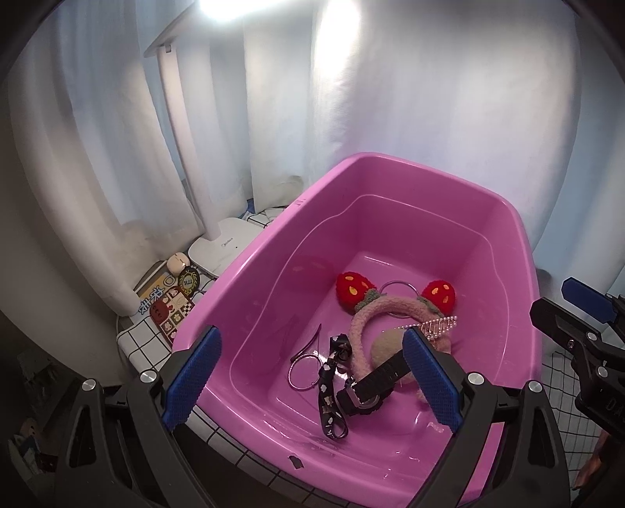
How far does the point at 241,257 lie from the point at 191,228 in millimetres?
301

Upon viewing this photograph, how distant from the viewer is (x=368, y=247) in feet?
1.332

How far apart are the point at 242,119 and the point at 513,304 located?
0.522 meters

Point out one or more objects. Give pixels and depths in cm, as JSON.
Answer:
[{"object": "pink tub", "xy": [250, 274], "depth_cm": 18.2}, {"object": "fuzzy fleece headband", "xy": [391, 309], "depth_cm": 33.3}, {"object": "matt black watch strap", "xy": [385, 375], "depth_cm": 19.3}]

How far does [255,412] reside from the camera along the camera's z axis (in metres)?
0.142

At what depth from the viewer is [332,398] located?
0.253 meters

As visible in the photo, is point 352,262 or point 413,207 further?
point 352,262

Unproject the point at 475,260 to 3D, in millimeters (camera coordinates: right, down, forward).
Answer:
(244, -1, 300)

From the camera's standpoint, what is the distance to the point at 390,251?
0.392 metres

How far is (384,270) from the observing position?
39.7 cm

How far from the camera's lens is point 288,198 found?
1.680ft

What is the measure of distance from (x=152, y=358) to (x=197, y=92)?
0.427 metres

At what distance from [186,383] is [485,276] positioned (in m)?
0.337

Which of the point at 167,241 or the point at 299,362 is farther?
the point at 167,241

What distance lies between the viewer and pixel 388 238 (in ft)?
1.242

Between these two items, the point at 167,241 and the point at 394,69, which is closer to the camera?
the point at 394,69

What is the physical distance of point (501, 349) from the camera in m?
0.157

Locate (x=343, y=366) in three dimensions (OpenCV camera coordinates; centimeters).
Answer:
(4.1, 13.8, 28.9)
